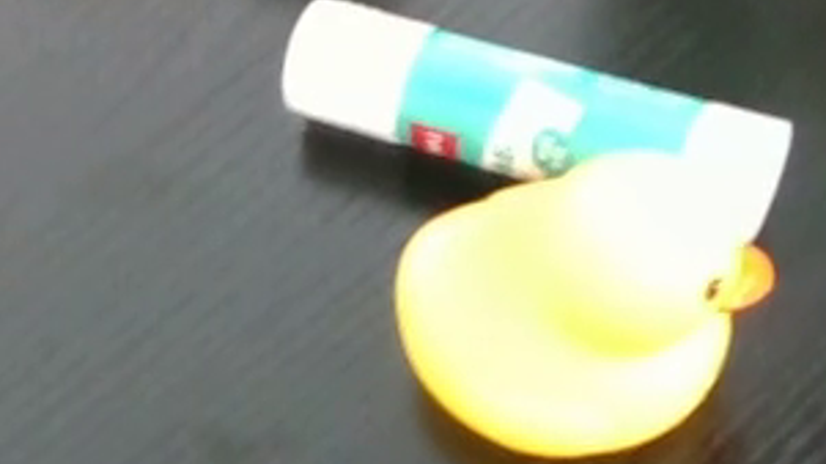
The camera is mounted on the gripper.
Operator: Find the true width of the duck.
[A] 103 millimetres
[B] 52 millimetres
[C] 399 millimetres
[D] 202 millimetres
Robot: [B]
